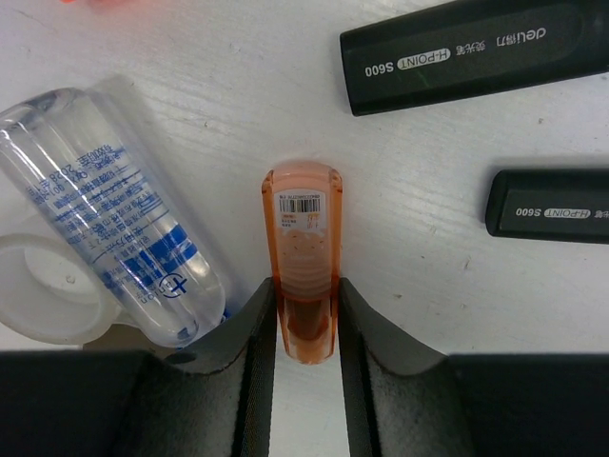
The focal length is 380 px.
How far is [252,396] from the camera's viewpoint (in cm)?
7.7

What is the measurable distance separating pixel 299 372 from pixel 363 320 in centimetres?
8.4

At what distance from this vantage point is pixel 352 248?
0.142 meters

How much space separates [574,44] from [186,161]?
0.118 metres

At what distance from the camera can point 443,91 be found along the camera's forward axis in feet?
0.349

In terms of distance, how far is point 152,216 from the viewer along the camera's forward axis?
0.118 meters

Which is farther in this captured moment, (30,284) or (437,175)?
(30,284)

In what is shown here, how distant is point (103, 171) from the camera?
109mm

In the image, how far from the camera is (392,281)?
0.487 feet

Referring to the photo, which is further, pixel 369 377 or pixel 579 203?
pixel 579 203

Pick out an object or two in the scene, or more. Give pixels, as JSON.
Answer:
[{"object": "clear tape roll", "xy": [38, 294]}]

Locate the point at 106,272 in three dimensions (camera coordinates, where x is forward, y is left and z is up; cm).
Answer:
(11.8, 6.6, -1.2)

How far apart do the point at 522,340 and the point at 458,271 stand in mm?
49

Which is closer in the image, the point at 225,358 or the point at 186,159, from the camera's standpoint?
the point at 225,358

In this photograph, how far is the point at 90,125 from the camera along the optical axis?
108mm

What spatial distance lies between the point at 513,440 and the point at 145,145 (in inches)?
5.10

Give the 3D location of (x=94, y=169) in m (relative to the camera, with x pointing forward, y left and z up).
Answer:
(0.107, 0.063, 0.019)

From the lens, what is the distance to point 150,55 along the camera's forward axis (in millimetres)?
114
